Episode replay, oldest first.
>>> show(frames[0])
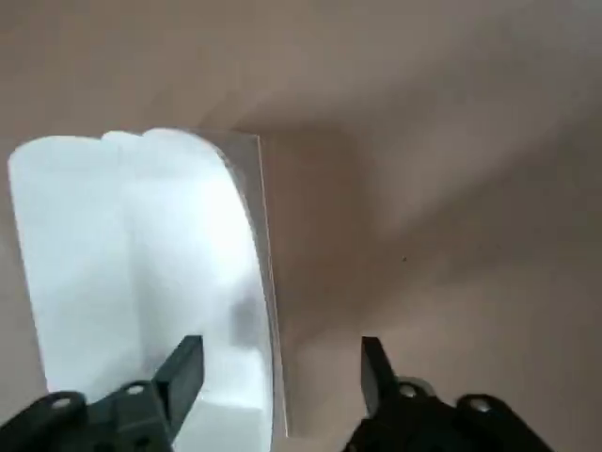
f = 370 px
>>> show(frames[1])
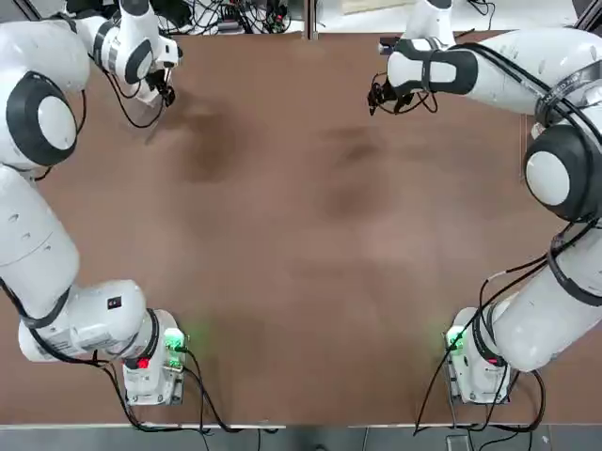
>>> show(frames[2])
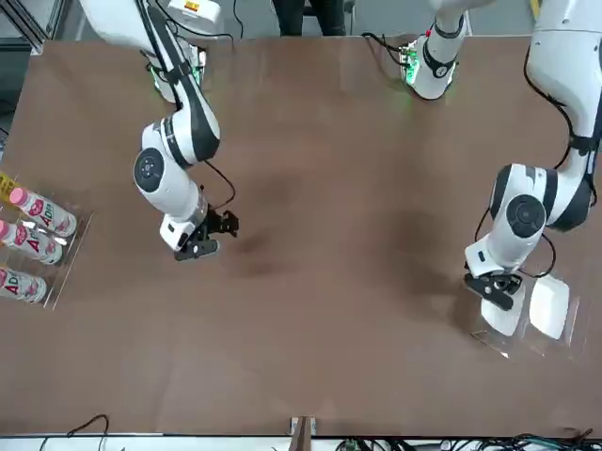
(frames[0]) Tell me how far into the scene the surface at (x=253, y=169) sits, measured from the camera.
Roughly 23.6 cm.
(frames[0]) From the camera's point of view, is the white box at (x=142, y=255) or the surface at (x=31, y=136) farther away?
The surface at (x=31, y=136).
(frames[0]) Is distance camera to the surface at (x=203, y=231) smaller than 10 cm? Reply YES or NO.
NO.
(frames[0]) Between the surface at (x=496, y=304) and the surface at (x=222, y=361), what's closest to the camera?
The surface at (x=222, y=361).
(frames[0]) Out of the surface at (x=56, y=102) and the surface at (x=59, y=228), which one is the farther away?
The surface at (x=56, y=102).
